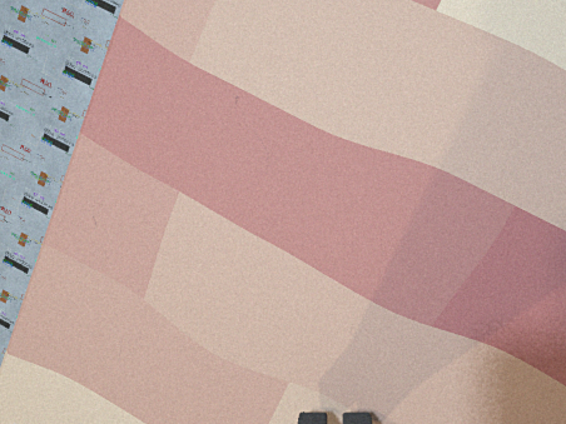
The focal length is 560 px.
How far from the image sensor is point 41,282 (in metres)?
0.181

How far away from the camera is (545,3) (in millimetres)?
131

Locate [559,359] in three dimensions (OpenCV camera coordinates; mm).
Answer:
(73, 39, 144)

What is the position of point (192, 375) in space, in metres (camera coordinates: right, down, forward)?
(-0.028, 0.050, 0.173)

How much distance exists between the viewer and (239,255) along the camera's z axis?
0.532 feet

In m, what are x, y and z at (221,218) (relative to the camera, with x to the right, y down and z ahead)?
(-0.018, 0.002, 0.162)

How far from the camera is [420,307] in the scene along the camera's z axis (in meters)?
0.151

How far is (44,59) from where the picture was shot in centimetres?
121.0

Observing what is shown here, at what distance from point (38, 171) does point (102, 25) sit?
0.347 meters

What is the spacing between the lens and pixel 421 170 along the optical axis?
0.145 meters

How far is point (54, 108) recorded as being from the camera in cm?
122.4

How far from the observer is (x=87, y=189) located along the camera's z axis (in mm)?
171

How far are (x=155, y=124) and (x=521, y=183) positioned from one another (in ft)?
0.329

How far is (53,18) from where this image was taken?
3.901 feet
